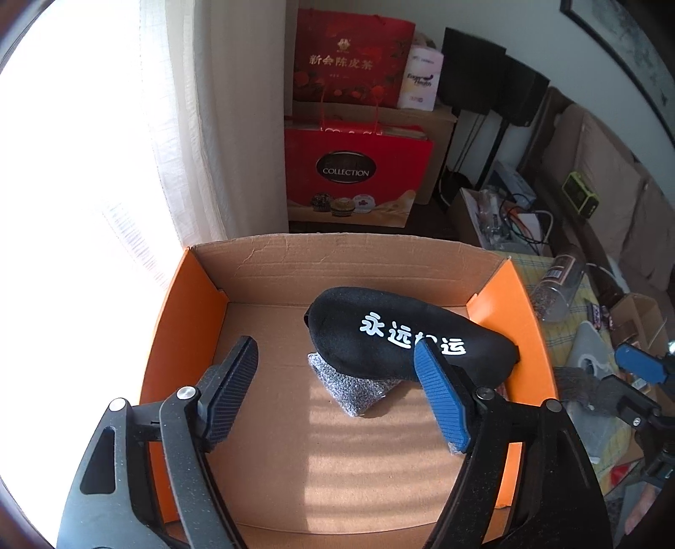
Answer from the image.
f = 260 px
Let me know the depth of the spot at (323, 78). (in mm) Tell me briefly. Looking through the camera, the spot at (323, 78) is about 401 mm away.
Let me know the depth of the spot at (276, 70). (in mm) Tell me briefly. Looking through the camera, the spot at (276, 70) is about 239 mm away.
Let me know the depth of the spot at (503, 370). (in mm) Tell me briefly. Looking through the camera, the spot at (503, 370) is about 167 mm away.
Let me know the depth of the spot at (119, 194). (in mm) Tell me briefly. Looking through the camera, the spot at (119, 194) is about 135 mm away.
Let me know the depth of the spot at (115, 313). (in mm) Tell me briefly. Looking through the camera, the spot at (115, 313) is about 212 mm away.
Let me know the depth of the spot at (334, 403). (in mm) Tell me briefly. Looking through the camera, the spot at (334, 403) is about 213 mm away.
